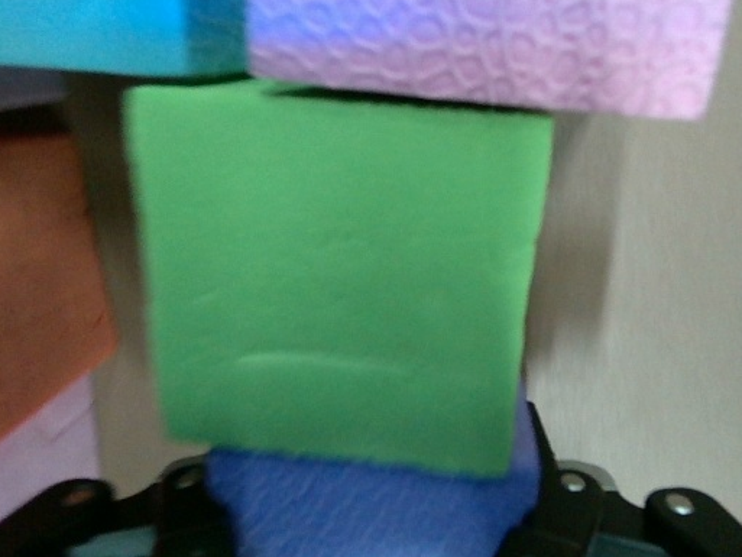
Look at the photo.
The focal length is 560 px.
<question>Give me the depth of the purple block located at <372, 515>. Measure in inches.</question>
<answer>Its depth is about 3.6 in.</answer>
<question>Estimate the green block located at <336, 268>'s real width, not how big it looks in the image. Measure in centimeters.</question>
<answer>About 5.7 cm.</answer>
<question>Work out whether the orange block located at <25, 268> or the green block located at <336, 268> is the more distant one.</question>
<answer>The orange block lies farther out.</answer>
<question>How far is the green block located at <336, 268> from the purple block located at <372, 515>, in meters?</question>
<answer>The distance is about 0.042 m.</answer>
